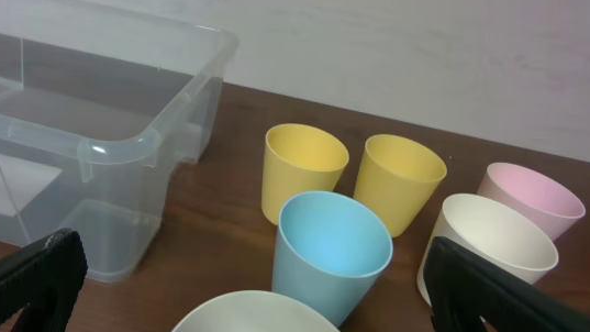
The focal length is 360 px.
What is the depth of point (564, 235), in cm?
40.4
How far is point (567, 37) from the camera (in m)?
0.51
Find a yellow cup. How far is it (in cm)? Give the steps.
Pixel: (308, 156)
Edges: (263, 172), (338, 178)
Span in the image = √((338 − 263)² + (178 − 172)²) = 75 px
True span ≈ 6.8 cm
Distance = focal length × true span ÷ span in the image = 360 × 6.8 ÷ 75 = 32.6 cm
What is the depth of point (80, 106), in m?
0.47
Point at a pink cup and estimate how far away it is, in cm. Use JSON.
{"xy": [530, 183], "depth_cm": 34.6}
